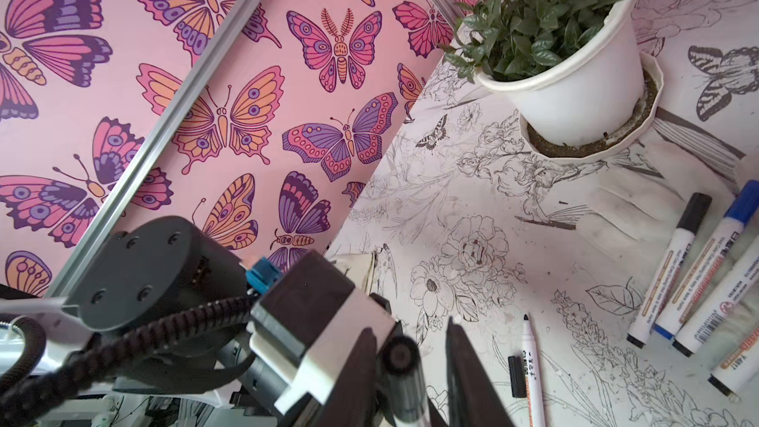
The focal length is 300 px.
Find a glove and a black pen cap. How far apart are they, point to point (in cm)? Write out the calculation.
Glove: at (637, 208), depth ≈ 29.9 cm
Black pen cap: at (698, 204), depth ≈ 25.9 cm
Offset in the image plane ≈ 2.4 cm
Depth offset = 29.9 − 25.9 = 4.0 cm
Distance = √(offset in the image plane² + depth offset²) = √(2.4² + 4.0²) = 4.7 cm
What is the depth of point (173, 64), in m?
0.542
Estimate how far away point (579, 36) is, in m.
0.280
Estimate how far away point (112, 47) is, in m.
0.499
